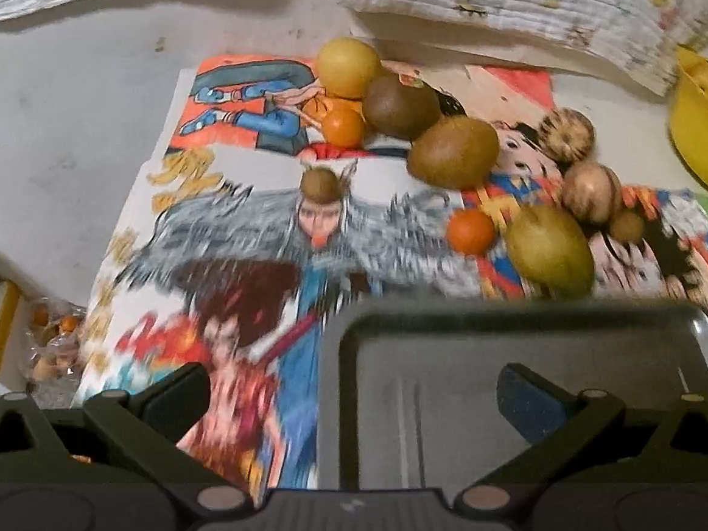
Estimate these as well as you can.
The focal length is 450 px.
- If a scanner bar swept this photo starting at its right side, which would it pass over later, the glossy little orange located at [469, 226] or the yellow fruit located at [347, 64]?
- the yellow fruit
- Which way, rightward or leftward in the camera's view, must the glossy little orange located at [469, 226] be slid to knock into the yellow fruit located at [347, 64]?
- leftward
